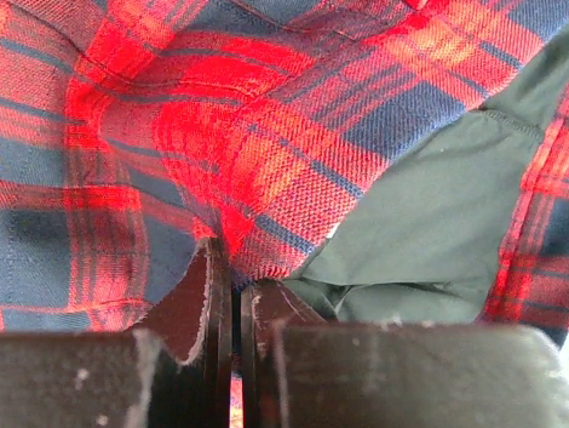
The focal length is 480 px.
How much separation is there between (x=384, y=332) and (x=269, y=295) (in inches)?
2.44

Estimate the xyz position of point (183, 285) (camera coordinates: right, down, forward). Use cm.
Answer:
(-2.2, 1.5, 10.1)

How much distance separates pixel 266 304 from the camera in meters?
0.09

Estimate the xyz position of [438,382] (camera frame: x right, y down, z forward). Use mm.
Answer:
(10, 11, 34)

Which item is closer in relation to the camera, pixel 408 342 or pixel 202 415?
pixel 408 342

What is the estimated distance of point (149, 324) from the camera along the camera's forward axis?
81mm

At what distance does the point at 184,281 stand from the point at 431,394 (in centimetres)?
7.6

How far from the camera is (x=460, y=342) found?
3.6cm

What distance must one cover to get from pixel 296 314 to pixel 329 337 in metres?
0.05

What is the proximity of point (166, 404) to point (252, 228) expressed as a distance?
8.7 centimetres

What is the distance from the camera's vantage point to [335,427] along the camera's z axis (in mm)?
31

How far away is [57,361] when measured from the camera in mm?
32

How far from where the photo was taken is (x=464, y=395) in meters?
0.03

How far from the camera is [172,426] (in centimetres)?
4.3

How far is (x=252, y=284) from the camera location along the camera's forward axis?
0.10 meters

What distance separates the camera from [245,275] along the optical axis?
11.1 cm

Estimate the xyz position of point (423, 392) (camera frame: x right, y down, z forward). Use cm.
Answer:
(0.9, 1.2, 3.3)

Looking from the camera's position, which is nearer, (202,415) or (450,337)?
(450,337)

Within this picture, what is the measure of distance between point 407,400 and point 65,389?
2.3 centimetres

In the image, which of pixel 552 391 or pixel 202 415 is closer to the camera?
pixel 552 391
